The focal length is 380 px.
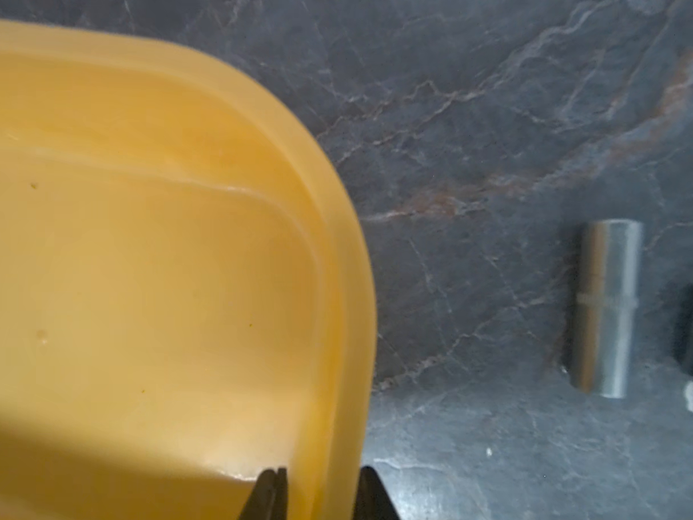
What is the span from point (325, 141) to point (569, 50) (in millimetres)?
80

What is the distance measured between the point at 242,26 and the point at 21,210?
0.104 metres

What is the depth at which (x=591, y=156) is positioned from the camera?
0.417 feet

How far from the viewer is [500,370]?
131 mm

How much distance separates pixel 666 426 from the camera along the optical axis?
0.128 metres

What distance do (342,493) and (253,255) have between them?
0.254 ft

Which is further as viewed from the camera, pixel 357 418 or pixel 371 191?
pixel 371 191

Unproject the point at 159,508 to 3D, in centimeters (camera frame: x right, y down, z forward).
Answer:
(-7.0, 8.6, 13.6)

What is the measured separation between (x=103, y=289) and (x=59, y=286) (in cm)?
1.8

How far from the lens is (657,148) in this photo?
12.6 cm

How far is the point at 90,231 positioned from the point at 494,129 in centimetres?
14.4

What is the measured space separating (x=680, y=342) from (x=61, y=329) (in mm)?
210

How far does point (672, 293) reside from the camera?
12.6cm

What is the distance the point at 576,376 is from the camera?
12.1 cm

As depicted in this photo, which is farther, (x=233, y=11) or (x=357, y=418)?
(x=233, y=11)

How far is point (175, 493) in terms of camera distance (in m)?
0.135

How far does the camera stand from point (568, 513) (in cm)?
13.1

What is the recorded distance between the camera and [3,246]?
136mm

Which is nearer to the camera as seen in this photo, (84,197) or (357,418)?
(357,418)

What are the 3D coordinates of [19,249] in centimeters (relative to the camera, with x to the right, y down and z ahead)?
(-12.4, -0.4, 13.6)

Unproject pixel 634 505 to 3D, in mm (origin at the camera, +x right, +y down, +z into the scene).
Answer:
(92, 73, 129)
